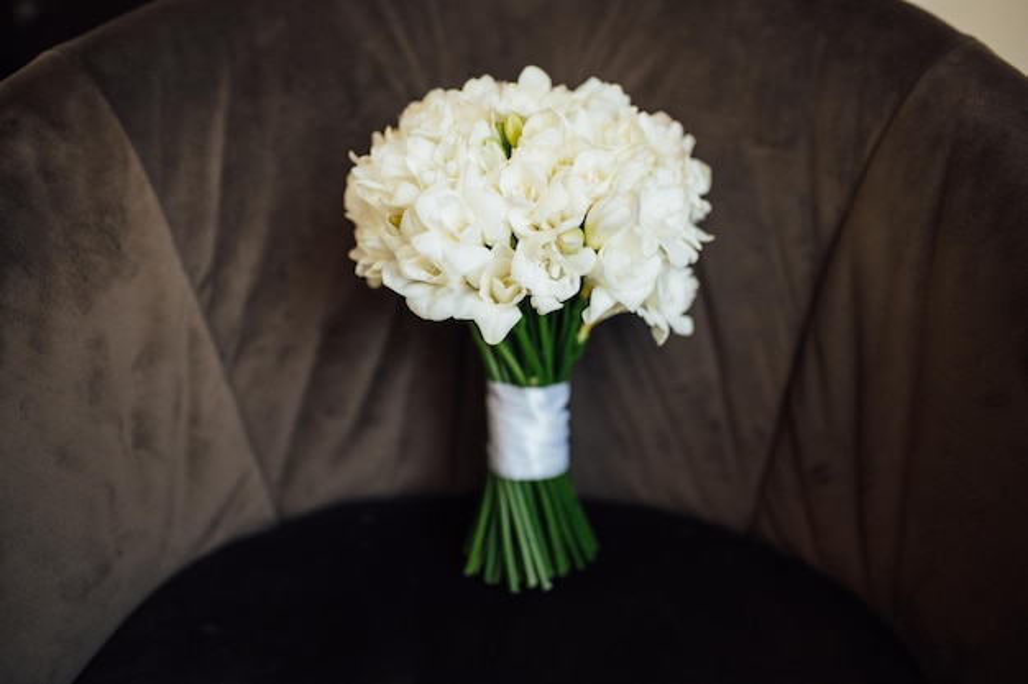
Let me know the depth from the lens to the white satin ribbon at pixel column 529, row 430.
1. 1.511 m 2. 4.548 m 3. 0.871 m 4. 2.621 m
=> 3.
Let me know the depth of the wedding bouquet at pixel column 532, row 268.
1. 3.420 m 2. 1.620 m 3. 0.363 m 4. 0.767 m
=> 4.
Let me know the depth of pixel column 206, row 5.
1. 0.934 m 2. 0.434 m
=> 1.
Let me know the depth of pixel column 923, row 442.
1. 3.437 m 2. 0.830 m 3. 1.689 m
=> 2.
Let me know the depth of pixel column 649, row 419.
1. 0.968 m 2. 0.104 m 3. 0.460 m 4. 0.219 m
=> 1.
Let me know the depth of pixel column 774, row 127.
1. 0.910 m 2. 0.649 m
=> 1.
